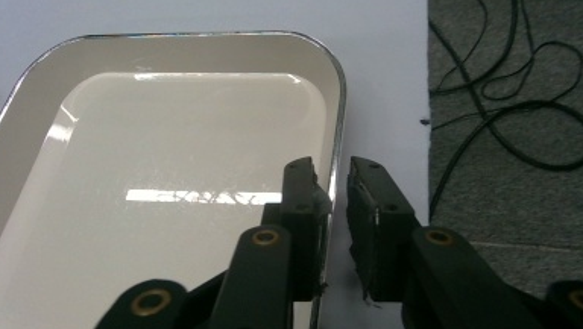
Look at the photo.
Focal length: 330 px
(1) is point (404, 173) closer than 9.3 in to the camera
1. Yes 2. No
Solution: 1
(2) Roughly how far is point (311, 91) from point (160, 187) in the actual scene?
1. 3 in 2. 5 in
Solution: 1
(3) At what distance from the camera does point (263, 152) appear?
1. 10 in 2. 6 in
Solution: 2
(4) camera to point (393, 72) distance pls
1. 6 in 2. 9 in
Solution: 1
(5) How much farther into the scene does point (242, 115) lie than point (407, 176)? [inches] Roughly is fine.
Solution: 1 in.
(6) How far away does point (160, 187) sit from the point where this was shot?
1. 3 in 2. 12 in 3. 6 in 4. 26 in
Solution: 3
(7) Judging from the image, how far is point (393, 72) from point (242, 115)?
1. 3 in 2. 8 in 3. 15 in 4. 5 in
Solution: 1
